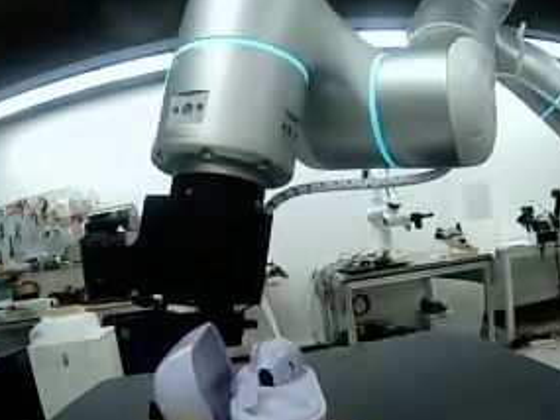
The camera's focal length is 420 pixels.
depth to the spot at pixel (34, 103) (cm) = 297
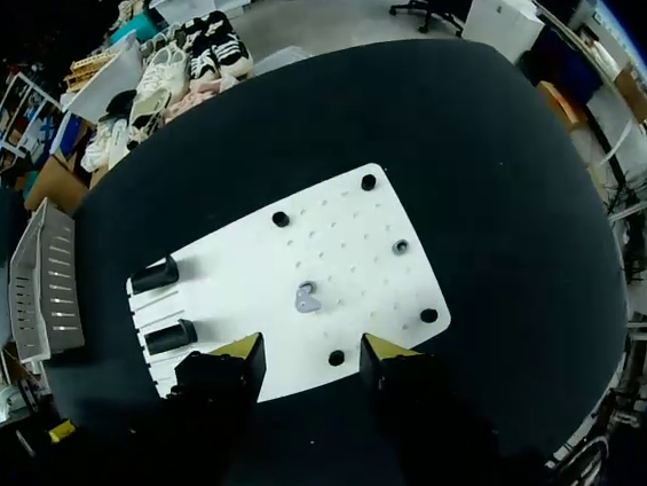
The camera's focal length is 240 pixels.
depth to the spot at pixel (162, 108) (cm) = 49
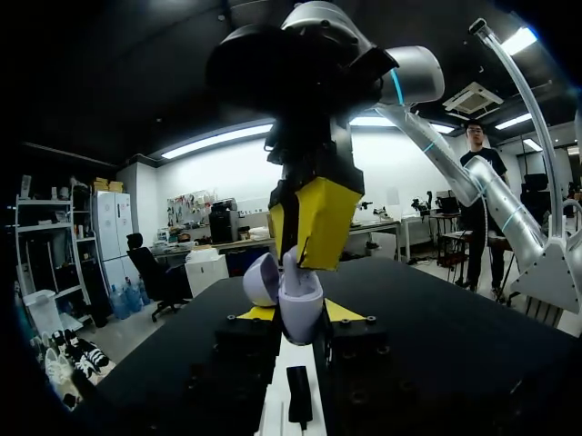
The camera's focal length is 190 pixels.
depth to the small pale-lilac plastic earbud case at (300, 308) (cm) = 8
